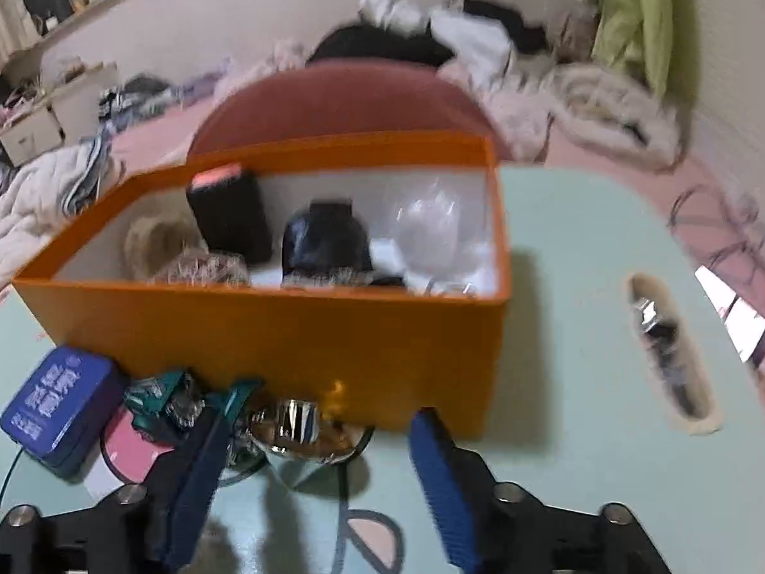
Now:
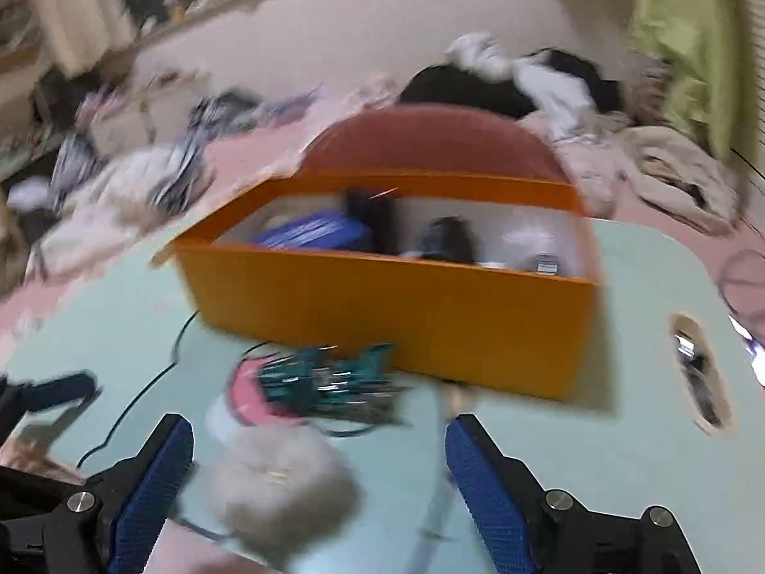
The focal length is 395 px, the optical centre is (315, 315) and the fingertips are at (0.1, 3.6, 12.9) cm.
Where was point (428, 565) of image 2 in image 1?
out of view
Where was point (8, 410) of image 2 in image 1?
out of view
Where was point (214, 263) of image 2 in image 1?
[61, 300]
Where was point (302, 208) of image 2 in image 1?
[173, 204]
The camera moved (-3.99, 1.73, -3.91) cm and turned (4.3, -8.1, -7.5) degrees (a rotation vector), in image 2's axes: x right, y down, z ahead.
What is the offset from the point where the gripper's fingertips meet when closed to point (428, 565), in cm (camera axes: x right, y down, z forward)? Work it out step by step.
Match in image 1: out of view, so can't triangulate
Depth by eye: about 12.0 cm
Right of the camera: about 4.1 cm
Down from the camera: about 9.2 cm
Offset = (right, down, depth) - fingertips = (4.1, 9.2, 12.0) - (0.1, 3.6, 12.9) = (4.0, 5.6, -0.9) cm
Would closing now pinch that exact spot? no
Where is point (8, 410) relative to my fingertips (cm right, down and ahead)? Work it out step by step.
Match in image 1: out of view, so can't triangulate
Depth by eye: about 16.2 cm
Right of the camera: about -16.8 cm
Down from the camera: about 5.2 cm
Offset = (right, down, depth) - fingertips = (-16.8, 5.2, 16.2) - (0.1, 3.6, 12.9) = (-16.9, 1.6, 3.3) cm
Would closing now pinch that exact spot? no
